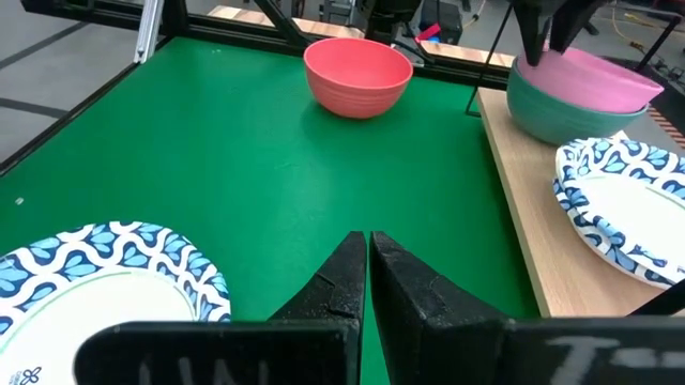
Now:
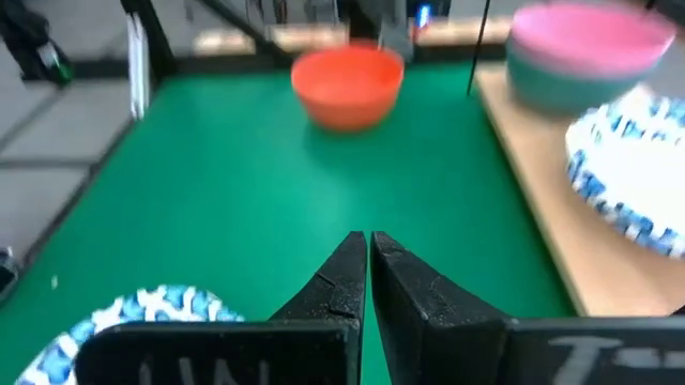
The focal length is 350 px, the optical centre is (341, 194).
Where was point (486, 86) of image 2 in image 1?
[485, 104]
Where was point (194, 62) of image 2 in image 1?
[206, 25]
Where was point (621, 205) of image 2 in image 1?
[598, 218]
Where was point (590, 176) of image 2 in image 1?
[575, 189]
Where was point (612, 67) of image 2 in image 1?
[605, 102]
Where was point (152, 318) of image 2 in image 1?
[122, 248]
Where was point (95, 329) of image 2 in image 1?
[59, 247]
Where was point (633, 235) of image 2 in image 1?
[604, 249]
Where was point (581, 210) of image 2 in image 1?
[557, 226]
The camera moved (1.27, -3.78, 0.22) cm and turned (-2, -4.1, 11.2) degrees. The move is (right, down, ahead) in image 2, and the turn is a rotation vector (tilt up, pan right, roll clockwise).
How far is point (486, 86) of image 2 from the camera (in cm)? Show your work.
Same point in image 1: (485, 104)
Lens distortion: small
Without the rotation = (485, 104) rotated by (2, 4.1, -11.2) degrees = (494, 58)
Shift in y = 58 - 86 = -28 px
Pixels from centre = 58 - 194 = -136 px
Depth = (focal length × move down - pixels from centre × move ahead) / shift = (350 × (-3.78) - (-136) × 0.22) / (-28) = (-1323 - (-29.92)) / (-28) = -1293.08 / (-28) = 46.2 cm
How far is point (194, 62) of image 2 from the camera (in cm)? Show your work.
Same point in image 1: (206, 25)
Lens distortion: small
Without the rotation = (206, 25) rotated by (2, 4.1, -11.2) degrees = (201, 42)
Shift in y = 42 - 62 = -20 px
Pixels from centre = 42 - 194 = -152 px
Depth = (focal length × move down - pixels from centre × move ahead) / shift = (350 × (-3.78) - (-152) × 0.22) / (-20) = (-1323 - (-33.44)) / (-20) = -1289.56 / (-20) = 64.5 cm
